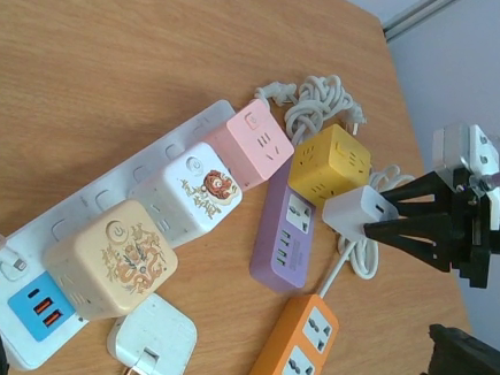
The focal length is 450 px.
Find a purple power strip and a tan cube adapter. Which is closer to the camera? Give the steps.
Purple power strip: pixel (279, 261), depth ≈ 43.6 cm
Tan cube adapter: pixel (114, 263), depth ≈ 26.5 cm
Depths: 26.5 < 43.6
Answer: tan cube adapter
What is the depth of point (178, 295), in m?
0.390
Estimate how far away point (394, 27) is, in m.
0.869
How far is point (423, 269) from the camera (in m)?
0.661
